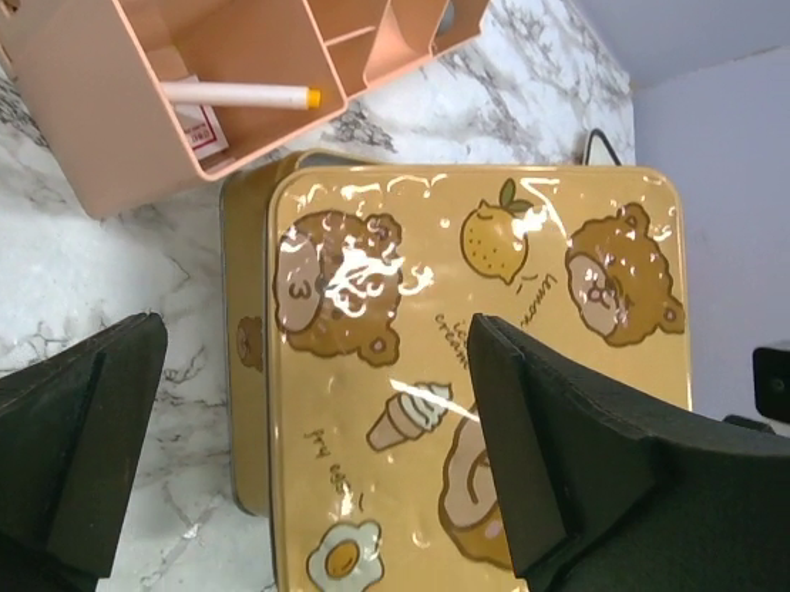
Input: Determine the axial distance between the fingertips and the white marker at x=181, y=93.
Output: Something like 11.5 centimeters.
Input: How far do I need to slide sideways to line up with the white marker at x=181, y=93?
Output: I'd say 5.7 centimeters to the left.
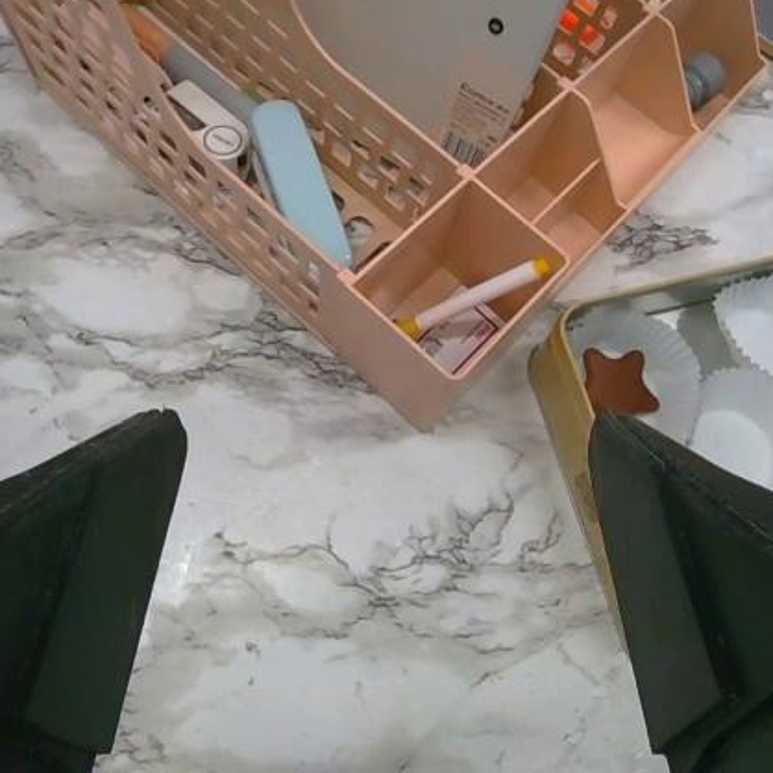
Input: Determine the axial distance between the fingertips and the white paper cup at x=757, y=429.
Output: Something like 13.5 centimeters.
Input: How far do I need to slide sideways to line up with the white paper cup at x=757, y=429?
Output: I'd say 19.5 centimeters to the right.
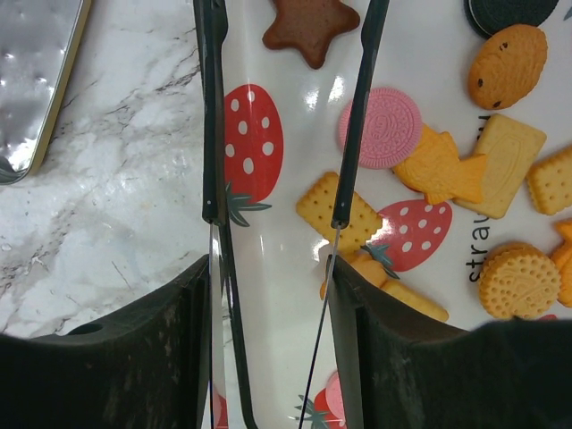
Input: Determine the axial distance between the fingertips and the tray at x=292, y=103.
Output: Something like 9.7 centimeters.
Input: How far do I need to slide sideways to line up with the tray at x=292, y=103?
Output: I'd say 0.9 centimeters to the right.
